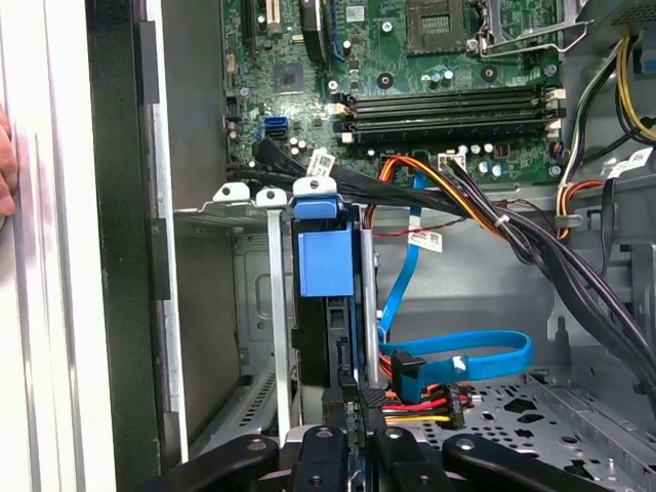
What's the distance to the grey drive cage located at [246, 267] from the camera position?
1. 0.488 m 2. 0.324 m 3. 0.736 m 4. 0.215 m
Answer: 2
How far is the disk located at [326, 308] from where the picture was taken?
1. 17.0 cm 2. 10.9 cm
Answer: 1
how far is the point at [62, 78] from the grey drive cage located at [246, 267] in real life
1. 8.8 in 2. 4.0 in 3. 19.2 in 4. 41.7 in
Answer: 1
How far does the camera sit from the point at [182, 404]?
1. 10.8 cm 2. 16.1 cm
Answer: 2
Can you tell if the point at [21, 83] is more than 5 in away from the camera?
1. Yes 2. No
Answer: 1
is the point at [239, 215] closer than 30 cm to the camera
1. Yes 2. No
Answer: 1
